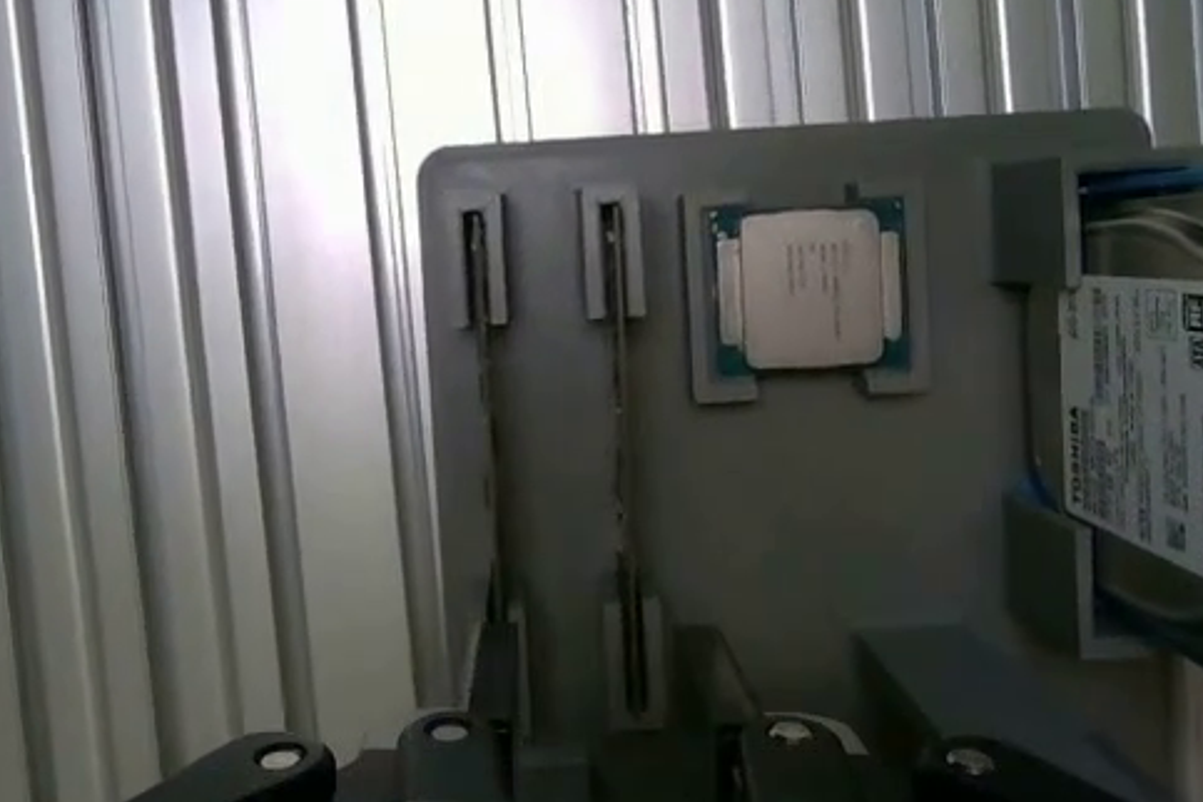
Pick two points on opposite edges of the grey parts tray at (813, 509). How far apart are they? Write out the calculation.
Physical size ≈ 16.7 cm
Edge pixels: (436, 445), (1025, 411)
Apparent size = √((1025 − 436)² + (445 − 411)²) = 590 px
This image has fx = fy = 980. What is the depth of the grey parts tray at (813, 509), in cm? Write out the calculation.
Distance from the camera = focal length × physical size ÷ apparent size = 980 × 16.7 ÷ 590 = 27.7 cm
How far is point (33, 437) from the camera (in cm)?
29.1
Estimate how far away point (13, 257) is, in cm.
29.0
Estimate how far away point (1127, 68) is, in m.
0.282
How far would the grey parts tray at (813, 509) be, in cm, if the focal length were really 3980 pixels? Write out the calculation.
Distance from the camera = focal length × physical size ÷ apparent size = 3980 × 16.7 ÷ 590 = 112.7 cm
